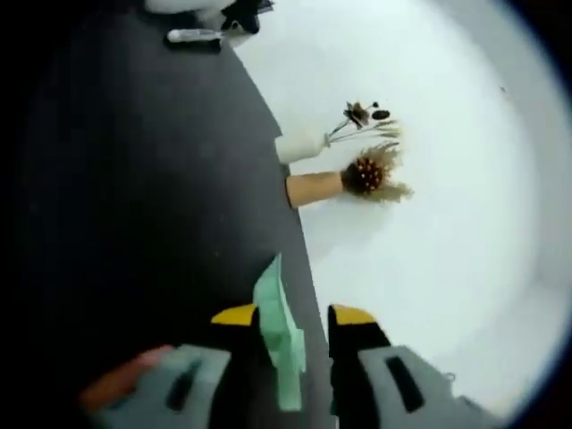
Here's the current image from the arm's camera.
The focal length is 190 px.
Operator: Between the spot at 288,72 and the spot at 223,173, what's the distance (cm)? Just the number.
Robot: 75.6
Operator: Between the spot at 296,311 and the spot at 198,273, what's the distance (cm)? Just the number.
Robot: 24.5
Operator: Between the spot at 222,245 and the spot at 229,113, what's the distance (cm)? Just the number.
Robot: 15.9
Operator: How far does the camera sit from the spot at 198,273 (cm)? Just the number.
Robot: 10.2
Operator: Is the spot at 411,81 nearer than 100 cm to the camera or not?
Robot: Yes.
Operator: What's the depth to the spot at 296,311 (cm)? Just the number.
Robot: 29.9
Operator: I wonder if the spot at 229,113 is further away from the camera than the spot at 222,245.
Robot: Yes.
